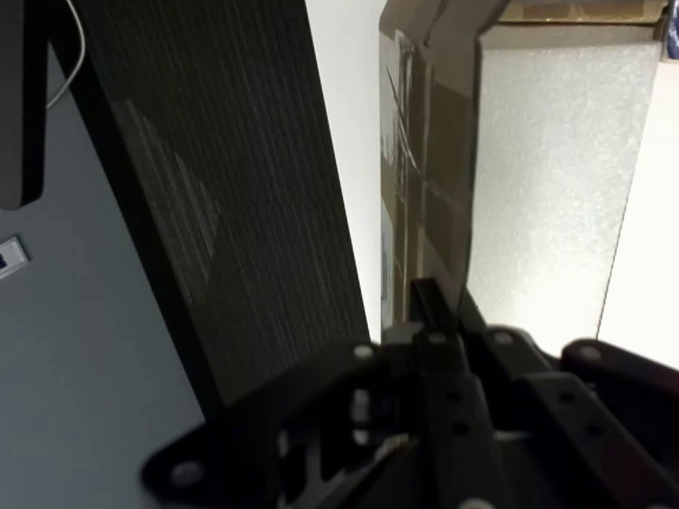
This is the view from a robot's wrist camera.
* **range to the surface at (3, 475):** 116.0 centimeters
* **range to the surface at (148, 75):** 141.3 centimeters
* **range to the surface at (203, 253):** 165.6 centimeters
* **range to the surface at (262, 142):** 137.9 centimeters
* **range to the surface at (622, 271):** 31.3 centimeters
